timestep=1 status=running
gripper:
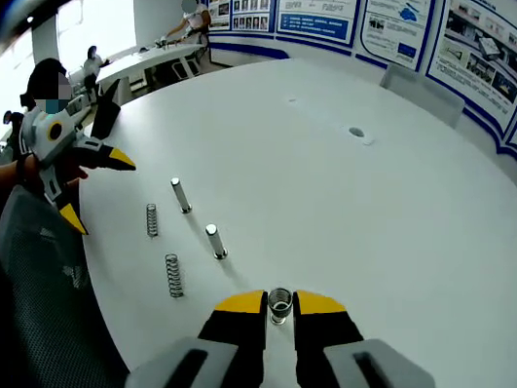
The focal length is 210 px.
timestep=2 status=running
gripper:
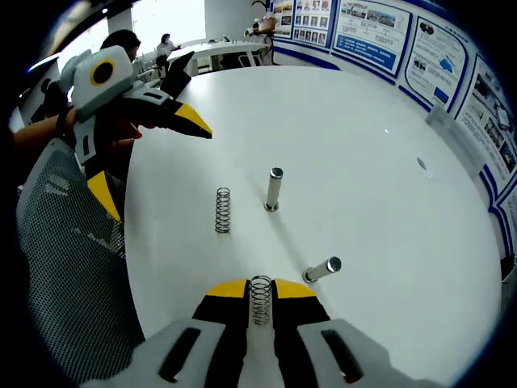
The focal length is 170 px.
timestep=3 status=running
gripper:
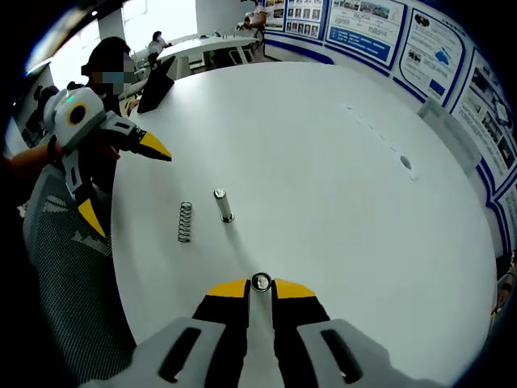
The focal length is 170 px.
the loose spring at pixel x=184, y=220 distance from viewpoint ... 8.1 inches
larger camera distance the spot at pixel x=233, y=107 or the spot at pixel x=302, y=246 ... The spot at pixel x=233, y=107
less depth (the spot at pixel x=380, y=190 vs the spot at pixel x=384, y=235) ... The spot at pixel x=384, y=235
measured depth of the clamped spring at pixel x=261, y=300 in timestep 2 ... 5.4 inches
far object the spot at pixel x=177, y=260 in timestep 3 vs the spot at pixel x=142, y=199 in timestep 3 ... The spot at pixel x=142, y=199 in timestep 3
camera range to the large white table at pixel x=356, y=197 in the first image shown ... 11.9 inches
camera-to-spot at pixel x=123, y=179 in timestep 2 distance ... 8.6 inches
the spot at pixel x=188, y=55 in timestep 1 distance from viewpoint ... 66.7 inches
